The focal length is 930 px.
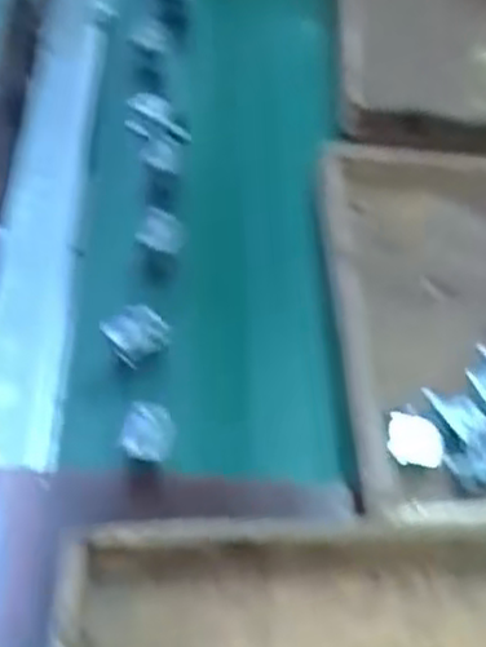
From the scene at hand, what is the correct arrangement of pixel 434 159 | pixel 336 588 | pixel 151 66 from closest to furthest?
1. pixel 336 588
2. pixel 434 159
3. pixel 151 66

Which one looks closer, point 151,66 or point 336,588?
point 336,588

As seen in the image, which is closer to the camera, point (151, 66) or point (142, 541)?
point (142, 541)

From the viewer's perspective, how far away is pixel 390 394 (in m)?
0.64

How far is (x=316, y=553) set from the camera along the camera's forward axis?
1.736 feet

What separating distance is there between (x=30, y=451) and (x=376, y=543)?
9.08 inches

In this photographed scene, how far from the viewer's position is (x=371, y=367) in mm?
646

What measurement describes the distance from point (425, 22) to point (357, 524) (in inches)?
23.03

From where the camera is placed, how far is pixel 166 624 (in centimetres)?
52.7

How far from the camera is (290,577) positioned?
0.53m

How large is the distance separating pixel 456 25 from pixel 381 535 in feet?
1.93

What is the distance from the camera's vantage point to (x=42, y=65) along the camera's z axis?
1001 millimetres

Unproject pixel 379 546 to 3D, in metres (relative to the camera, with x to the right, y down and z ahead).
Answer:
(0.079, 0.130, 0.524)

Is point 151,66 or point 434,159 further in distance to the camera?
point 151,66

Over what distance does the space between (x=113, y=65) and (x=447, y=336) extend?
1.513 ft

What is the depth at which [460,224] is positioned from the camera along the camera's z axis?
756 millimetres

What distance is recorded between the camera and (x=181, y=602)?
529mm

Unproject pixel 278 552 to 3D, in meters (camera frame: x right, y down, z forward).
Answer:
(0.020, 0.133, 0.530)

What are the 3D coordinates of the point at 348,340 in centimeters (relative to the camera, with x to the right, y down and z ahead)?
(7.5, 1.2, 65.4)

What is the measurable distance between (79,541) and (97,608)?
0.04 metres

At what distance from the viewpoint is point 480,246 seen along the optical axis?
74.8 centimetres

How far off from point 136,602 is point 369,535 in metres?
0.14

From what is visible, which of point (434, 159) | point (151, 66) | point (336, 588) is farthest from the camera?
point (151, 66)
